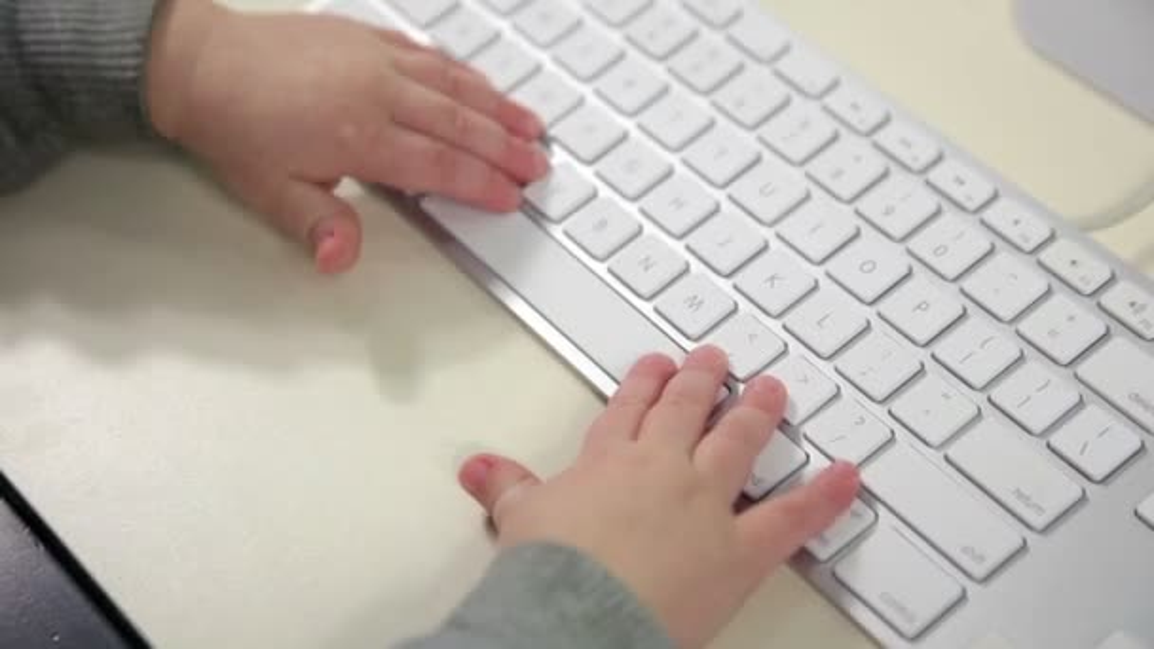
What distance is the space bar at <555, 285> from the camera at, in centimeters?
Approx. 46.2cm
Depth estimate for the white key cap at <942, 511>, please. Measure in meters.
Approx. 0.419m
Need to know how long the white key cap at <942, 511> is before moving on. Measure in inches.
Approx. 1.5in
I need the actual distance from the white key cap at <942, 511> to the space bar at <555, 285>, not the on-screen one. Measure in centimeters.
Approx. 11.3cm
